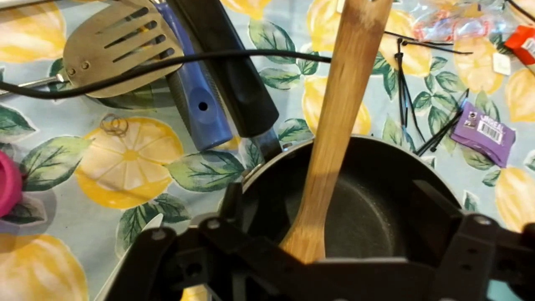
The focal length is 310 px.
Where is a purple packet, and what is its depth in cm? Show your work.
Position in the image: (485, 135)
Edge pixels: (476, 150), (494, 119)
Apparent size = √((494 − 476)² + (150 − 119)²) = 36 px
Actual size ≈ 4.0 cm
Distance = focal length × actual size / apparent size = 310 × 4.0 / 36 = 34.4 cm
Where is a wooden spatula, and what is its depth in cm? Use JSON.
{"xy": [365, 13], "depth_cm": 16.2}
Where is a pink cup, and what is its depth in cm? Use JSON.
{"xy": [10, 174], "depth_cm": 19.2}
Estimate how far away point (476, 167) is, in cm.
33.4
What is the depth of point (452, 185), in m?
0.321
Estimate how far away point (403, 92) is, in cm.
32.6
